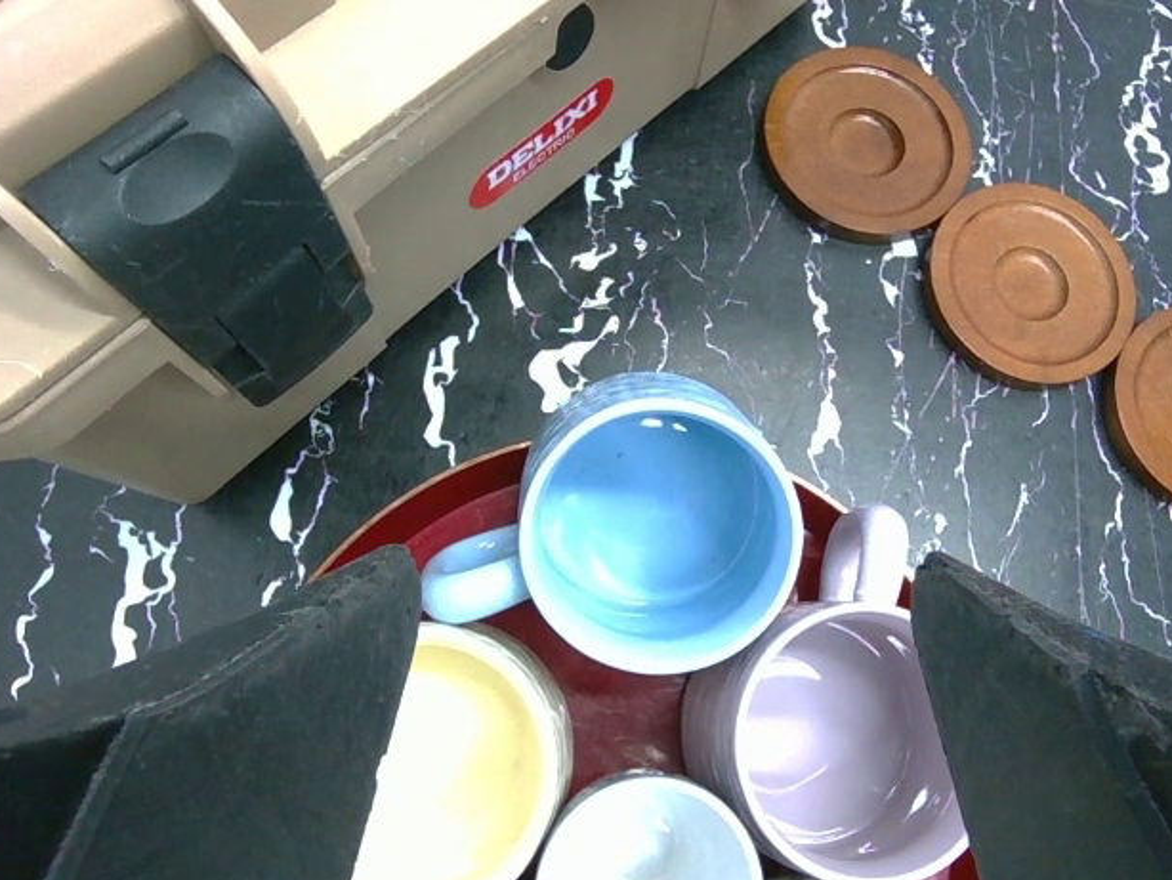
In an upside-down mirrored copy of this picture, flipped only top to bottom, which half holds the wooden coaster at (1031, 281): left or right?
Right.
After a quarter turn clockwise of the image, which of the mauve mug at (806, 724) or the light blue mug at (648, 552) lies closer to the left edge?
The mauve mug.
